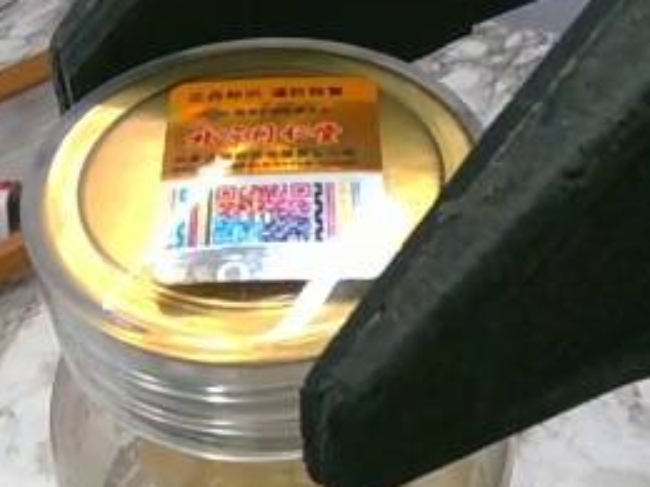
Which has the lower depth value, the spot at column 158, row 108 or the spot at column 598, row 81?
the spot at column 598, row 81
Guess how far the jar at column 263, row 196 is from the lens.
7.8 cm
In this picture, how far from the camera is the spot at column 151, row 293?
7.2 cm
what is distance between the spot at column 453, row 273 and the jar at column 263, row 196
2.1 cm
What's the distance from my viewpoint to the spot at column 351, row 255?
7.4 cm
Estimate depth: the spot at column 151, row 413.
7.5 cm
